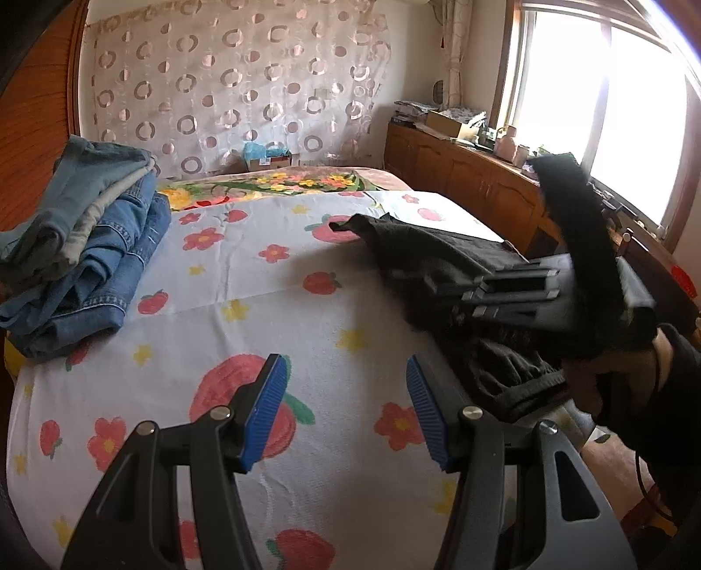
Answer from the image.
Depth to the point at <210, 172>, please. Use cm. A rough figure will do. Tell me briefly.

166 centimetres.

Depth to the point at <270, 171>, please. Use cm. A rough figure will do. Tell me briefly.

126 centimetres.

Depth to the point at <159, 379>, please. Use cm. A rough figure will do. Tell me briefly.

16 centimetres.

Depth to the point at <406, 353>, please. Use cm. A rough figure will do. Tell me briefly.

20 centimetres.

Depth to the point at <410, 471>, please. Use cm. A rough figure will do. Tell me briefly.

13 centimetres.

